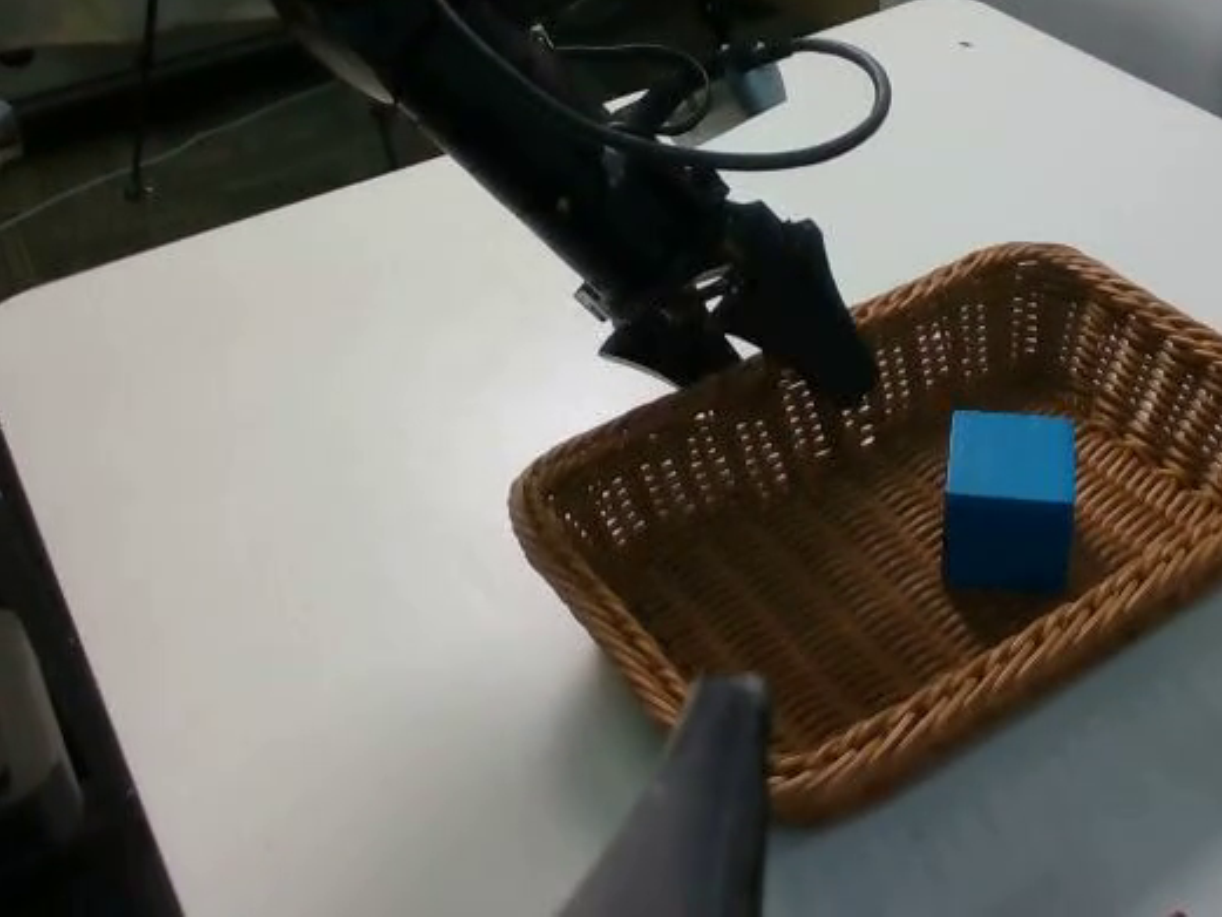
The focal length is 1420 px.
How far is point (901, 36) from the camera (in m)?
1.015
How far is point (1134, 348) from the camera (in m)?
0.640
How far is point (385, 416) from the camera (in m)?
0.704
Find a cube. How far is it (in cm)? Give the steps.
Location: (1009, 493)
Endpoints: (1007, 588), (1013, 413)
Size in the image = √((1013 − 1007)² + (588 − 413)²) = 175 px
True size ≈ 7.1 cm
Depth = focal length × true size / size in the image = 1420 × 7.1 / 175 = 57.6 cm
